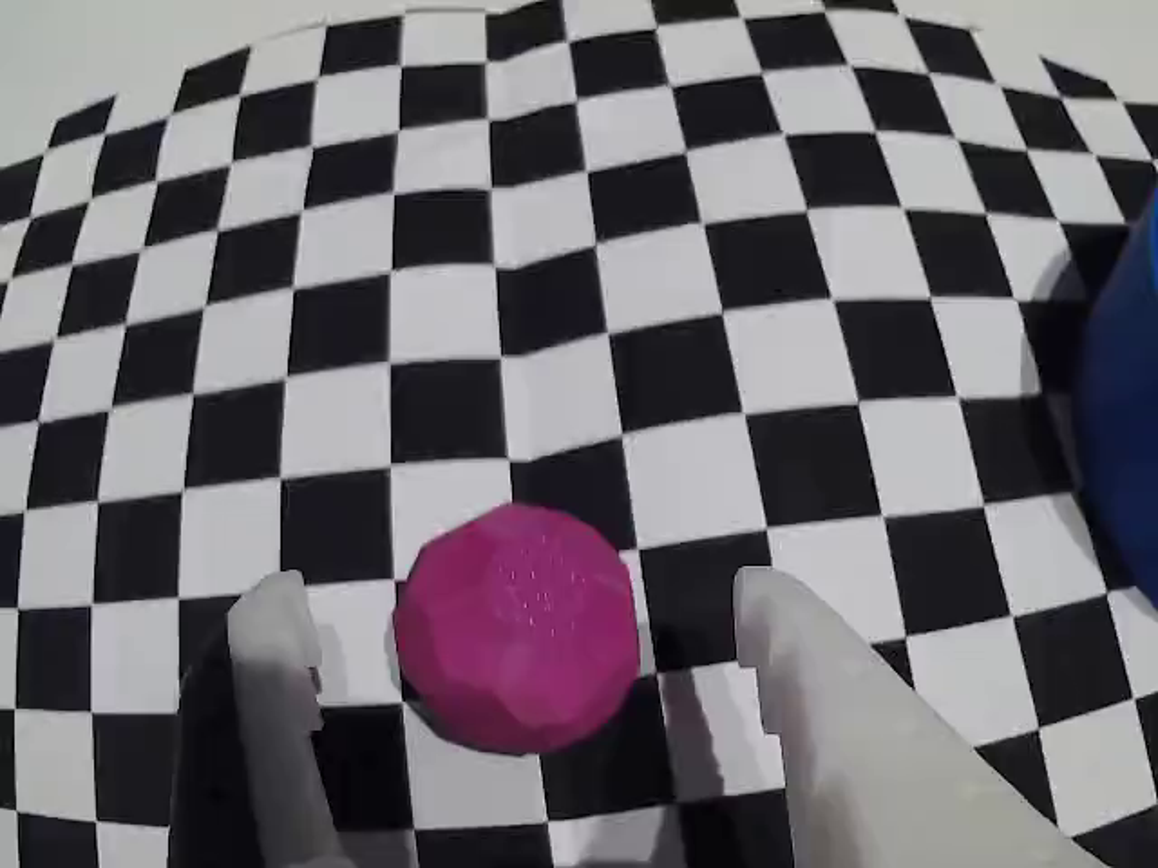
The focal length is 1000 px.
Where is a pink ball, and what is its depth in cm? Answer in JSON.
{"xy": [516, 637], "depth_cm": 11.9}
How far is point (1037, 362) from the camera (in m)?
0.177
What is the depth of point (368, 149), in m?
0.199
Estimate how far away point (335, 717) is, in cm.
14.2
